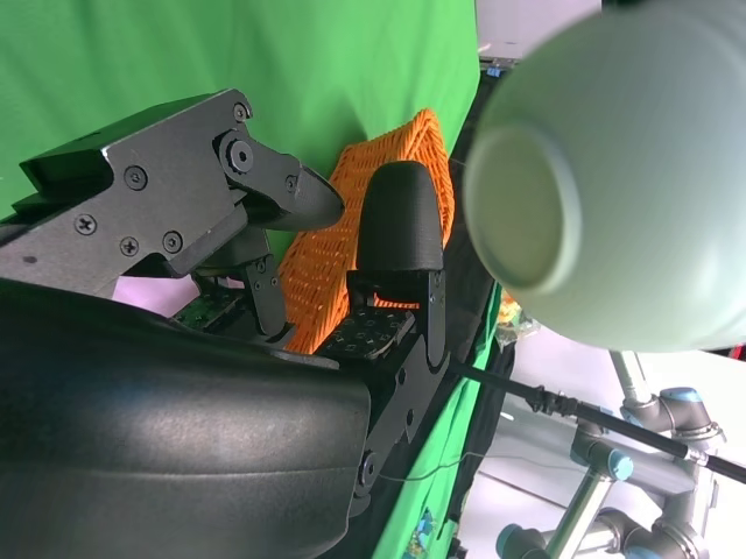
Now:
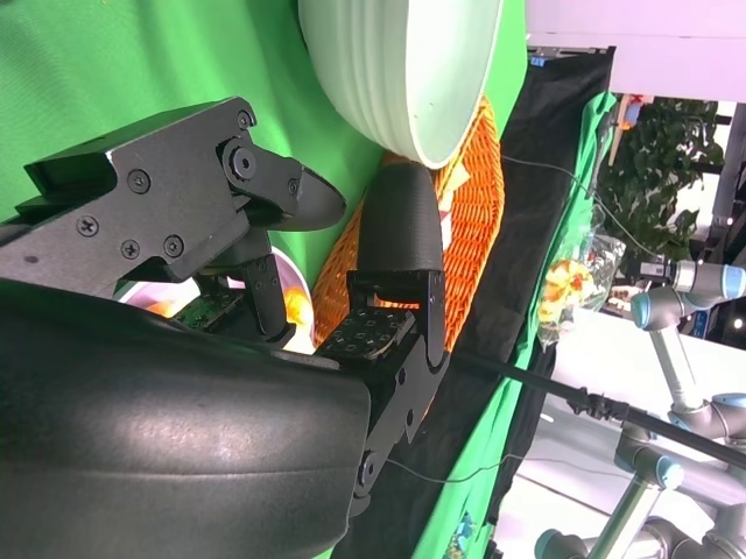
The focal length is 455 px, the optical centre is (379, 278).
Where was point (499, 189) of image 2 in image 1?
[448, 196]
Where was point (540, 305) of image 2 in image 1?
[498, 307]
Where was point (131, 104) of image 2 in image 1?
[76, 115]
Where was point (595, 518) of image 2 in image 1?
[551, 511]
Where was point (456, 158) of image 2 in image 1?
hidden
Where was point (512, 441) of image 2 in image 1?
[471, 440]
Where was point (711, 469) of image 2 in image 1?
[658, 460]
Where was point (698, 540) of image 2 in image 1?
[648, 528]
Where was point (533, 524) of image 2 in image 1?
[493, 519]
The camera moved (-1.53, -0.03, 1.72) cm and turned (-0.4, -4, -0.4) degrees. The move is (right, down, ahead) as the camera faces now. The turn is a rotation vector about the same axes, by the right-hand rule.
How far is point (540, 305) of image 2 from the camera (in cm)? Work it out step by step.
Match in image 1: (498, 307)
Lens distortion: small
With the camera's turn undone = (498, 307) rotated by (0.4, 4, 0.4) degrees = (532, 305)
Shift in x = 532 - 540 = -8 px, too small to triangulate
Estimated depth ~ 96.1 cm
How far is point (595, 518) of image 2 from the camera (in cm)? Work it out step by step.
Match in image 1: (551, 511)
Lens distortion: small
With the camera's turn undone = (551, 511) rotated by (0.4, 4, 0.4) degrees = (586, 515)
Shift in x = 586 - 595 = -9 px, too small to triangulate
Estimated depth ~ 153.2 cm
